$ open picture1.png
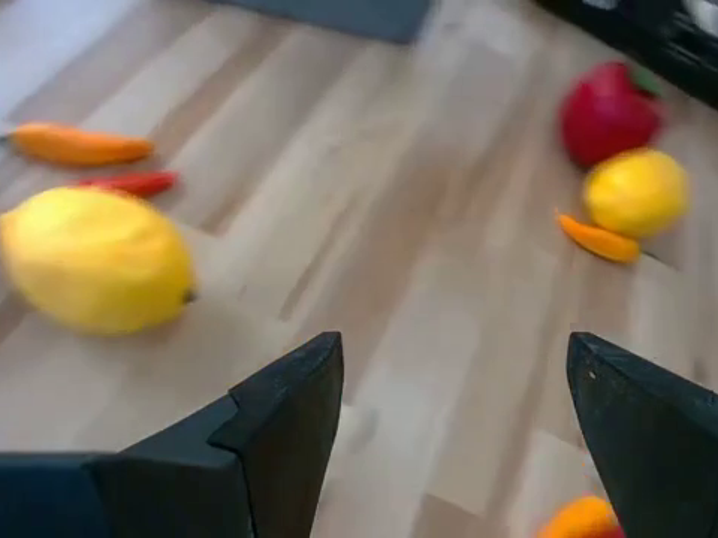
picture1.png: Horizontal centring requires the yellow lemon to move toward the right.
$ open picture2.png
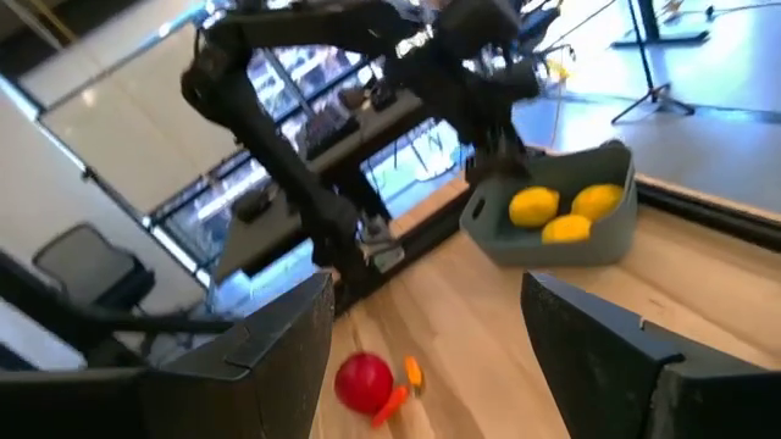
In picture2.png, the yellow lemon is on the right.
